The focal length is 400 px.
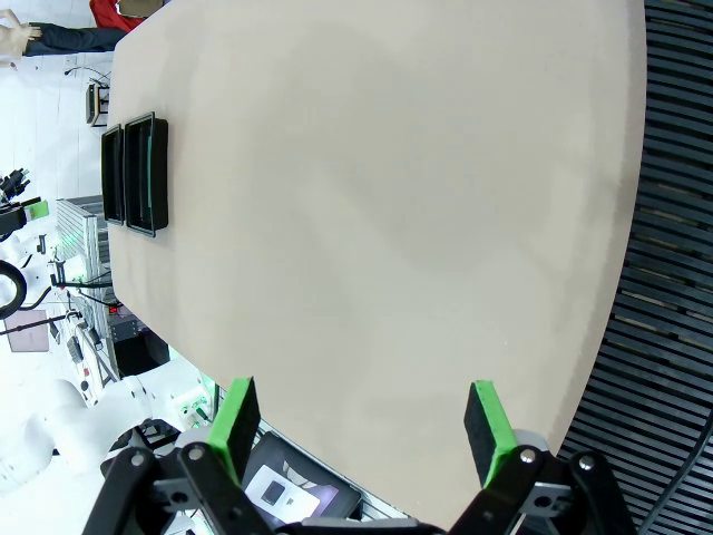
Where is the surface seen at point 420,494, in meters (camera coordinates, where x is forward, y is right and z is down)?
(0.343, 0.062, 0.210)

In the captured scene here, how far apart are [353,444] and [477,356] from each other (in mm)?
180

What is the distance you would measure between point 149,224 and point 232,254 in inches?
9.56

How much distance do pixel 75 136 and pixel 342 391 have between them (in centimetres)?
342.2

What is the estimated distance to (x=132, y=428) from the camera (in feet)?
2.473

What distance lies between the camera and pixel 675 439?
174mm

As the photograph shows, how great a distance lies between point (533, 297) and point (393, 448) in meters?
0.201

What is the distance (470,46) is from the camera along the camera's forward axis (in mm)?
241

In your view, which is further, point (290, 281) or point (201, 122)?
point (201, 122)

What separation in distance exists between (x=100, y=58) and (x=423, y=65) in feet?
11.858

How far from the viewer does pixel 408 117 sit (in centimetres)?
28.5

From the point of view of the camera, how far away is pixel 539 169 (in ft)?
0.764

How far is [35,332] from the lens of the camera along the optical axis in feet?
7.070

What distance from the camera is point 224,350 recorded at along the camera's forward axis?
522 millimetres

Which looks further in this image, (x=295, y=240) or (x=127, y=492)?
(x=295, y=240)

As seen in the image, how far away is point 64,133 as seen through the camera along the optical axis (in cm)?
246.7

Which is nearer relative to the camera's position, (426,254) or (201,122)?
(426,254)

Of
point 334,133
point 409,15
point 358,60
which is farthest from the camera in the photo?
point 334,133

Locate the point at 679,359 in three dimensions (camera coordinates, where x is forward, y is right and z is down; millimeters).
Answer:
(173, 187, 48)

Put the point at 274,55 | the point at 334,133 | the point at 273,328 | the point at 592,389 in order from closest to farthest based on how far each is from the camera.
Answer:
the point at 592,389
the point at 334,133
the point at 274,55
the point at 273,328

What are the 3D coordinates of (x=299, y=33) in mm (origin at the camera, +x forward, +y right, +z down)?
(336, -56, -238)

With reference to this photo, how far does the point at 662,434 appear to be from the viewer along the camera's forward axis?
7.13 inches

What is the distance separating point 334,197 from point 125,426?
28.36 inches
